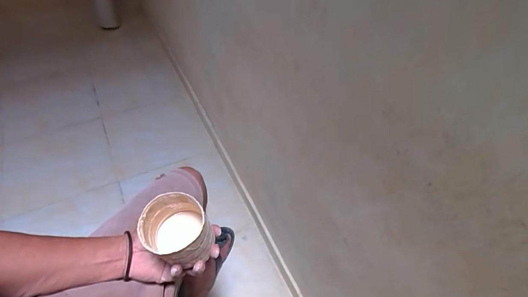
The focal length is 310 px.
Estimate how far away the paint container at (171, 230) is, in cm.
44.0
